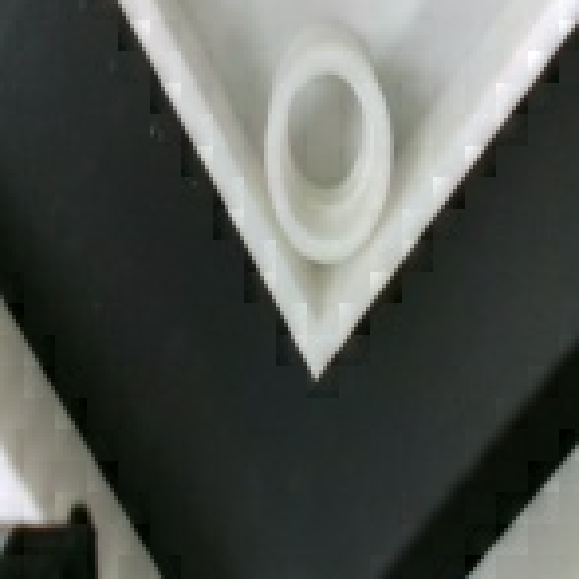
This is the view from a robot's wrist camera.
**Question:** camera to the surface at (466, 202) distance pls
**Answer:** 7.4 inches

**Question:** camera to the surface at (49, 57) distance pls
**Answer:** 7.1 inches

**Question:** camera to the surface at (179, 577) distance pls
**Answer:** 8.3 inches

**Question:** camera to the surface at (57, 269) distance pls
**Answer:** 7.5 inches

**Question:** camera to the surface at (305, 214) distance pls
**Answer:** 6.5 inches

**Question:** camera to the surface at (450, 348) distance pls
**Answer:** 7.8 inches

